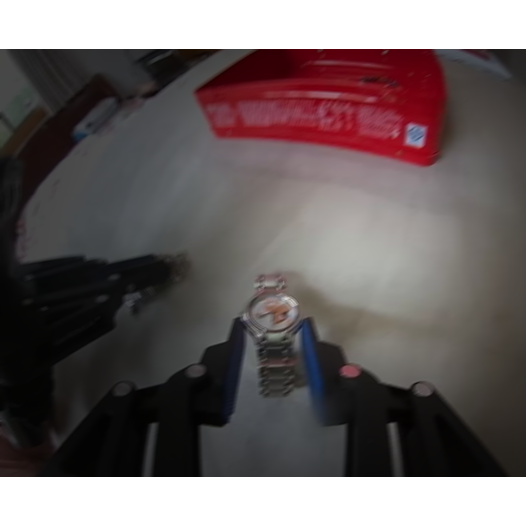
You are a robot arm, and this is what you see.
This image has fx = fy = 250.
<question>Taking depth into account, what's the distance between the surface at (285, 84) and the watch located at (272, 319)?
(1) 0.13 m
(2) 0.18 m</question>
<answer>2</answer>
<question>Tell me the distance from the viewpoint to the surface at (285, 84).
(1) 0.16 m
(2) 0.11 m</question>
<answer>1</answer>
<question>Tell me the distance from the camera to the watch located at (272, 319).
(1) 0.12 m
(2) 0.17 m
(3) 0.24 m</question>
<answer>1</answer>
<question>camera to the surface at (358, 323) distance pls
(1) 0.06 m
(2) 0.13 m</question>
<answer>2</answer>
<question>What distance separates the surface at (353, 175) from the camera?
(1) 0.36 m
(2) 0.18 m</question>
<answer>2</answer>
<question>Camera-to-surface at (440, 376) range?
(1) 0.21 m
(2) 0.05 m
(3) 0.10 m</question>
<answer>3</answer>
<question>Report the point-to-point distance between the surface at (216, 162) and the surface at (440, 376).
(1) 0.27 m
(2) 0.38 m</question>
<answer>1</answer>
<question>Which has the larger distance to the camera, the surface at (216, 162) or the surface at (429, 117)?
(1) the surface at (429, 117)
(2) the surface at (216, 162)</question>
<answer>2</answer>
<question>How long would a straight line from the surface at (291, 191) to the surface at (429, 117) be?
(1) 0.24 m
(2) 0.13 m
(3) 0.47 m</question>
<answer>2</answer>
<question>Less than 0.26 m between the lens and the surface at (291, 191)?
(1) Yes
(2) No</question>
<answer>1</answer>
